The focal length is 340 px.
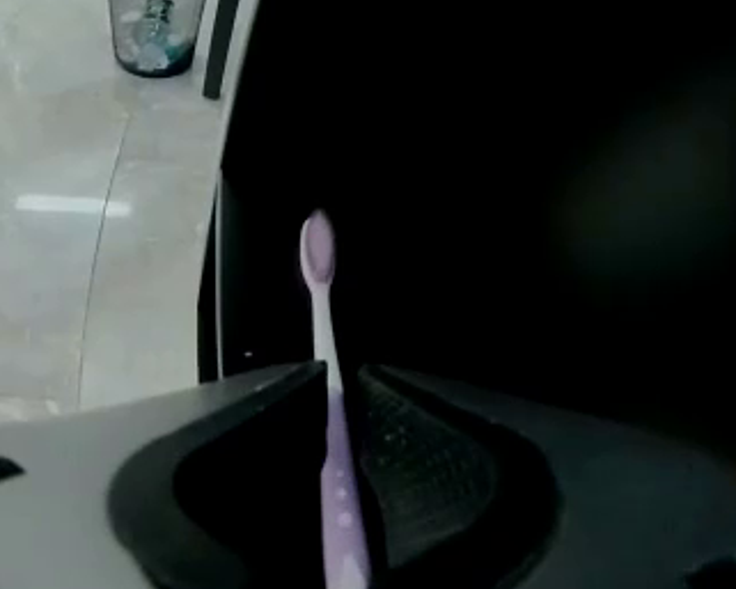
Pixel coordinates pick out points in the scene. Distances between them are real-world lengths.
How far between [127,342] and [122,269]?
0.112 meters

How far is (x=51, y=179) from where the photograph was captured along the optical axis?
1.392ft

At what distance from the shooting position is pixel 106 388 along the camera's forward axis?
0.400 m

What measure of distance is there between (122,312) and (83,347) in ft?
0.238

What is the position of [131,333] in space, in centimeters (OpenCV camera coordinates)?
(-32.6, 7.0, 43.6)

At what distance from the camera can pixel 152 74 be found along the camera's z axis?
0.565 metres

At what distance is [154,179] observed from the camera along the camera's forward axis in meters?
0.515

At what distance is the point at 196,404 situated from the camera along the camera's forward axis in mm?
83

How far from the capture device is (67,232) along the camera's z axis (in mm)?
422

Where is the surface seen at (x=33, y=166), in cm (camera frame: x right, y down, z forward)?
(-57.2, -18.0, 41.1)

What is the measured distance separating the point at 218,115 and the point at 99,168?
27.0 centimetres

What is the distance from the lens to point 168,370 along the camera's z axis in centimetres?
44.6

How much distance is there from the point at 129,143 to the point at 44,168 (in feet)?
0.527

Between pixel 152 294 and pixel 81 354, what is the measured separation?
0.430 ft

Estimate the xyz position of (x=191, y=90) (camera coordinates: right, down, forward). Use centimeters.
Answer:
(-39.1, -42.9, 60.8)

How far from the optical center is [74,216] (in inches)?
17.04

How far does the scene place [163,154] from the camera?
53.6 cm
